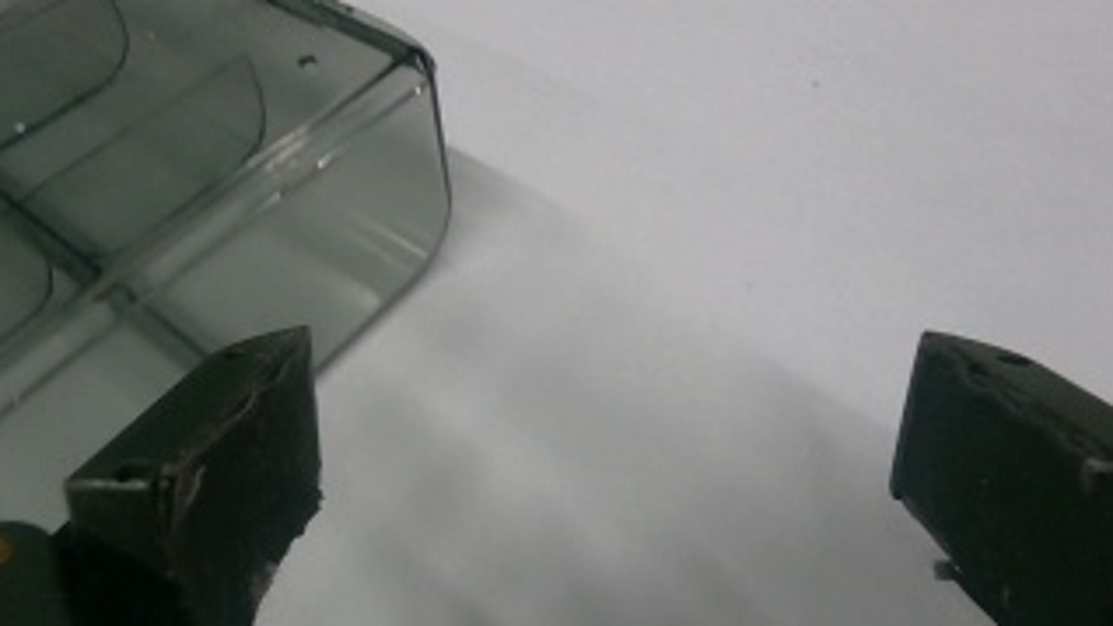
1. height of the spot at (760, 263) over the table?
It's 0.0 inches up.
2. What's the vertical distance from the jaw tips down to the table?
I'd estimate 1.4 inches.
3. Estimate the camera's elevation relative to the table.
It's 5.1 inches up.
